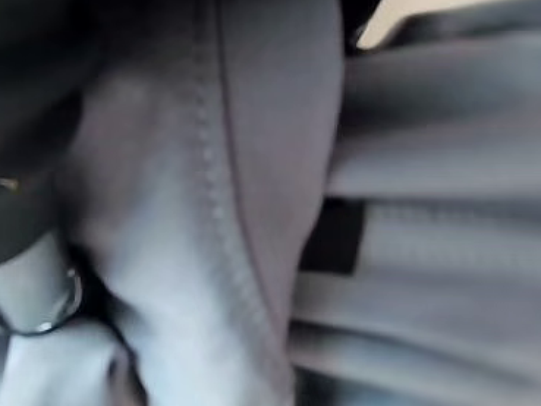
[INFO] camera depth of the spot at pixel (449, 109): 9.9 cm.
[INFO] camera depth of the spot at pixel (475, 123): 9.7 cm.
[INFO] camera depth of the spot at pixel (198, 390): 8.4 cm.
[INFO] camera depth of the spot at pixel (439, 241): 9.8 cm.
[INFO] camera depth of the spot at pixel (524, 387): 10.5 cm.
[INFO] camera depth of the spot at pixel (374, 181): 9.4 cm.
